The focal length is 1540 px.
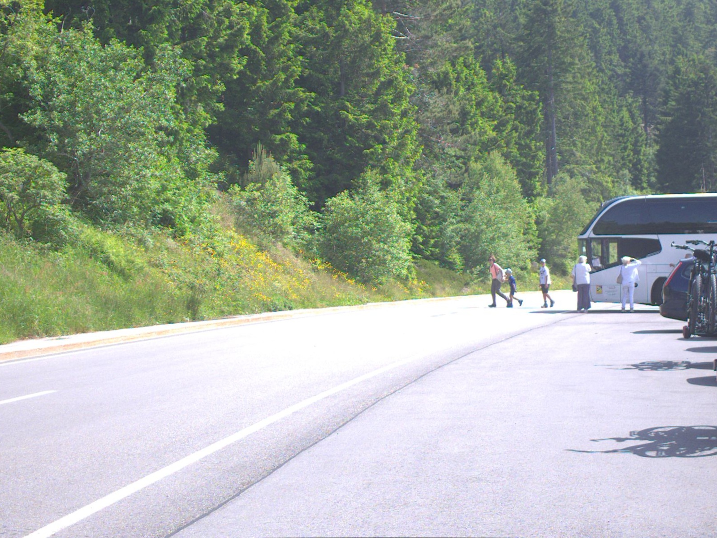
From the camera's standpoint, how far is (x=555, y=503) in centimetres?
909

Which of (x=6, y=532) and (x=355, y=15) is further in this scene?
(x=355, y=15)

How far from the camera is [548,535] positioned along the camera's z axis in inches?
316

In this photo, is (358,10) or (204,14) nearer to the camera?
(204,14)

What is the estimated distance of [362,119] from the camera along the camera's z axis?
71.3 m

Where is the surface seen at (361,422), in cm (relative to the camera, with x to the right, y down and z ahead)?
(3, 134, 1358)

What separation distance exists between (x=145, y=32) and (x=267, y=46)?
640 inches

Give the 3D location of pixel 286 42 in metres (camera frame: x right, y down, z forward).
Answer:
(-3.29, -10.31, 70.36)

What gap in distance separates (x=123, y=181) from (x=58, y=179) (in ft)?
25.3

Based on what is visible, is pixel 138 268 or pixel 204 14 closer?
pixel 138 268

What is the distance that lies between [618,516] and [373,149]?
63537 mm

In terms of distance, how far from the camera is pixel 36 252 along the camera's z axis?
121 feet

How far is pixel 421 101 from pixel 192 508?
6808 cm

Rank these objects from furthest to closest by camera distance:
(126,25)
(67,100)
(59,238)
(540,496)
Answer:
(126,25) → (67,100) → (59,238) → (540,496)

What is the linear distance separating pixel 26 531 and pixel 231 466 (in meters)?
2.47

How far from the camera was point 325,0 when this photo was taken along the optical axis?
77.9 m

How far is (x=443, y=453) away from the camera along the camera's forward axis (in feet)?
36.9

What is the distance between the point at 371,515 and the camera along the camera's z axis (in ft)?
28.3

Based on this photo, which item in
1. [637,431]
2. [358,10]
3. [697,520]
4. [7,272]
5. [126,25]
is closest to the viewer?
[697,520]

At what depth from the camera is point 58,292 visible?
33.9 meters

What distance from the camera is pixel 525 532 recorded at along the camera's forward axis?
814 centimetres

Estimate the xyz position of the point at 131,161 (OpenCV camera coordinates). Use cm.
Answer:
(-628, -295, 4260)

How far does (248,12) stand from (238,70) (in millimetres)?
2442
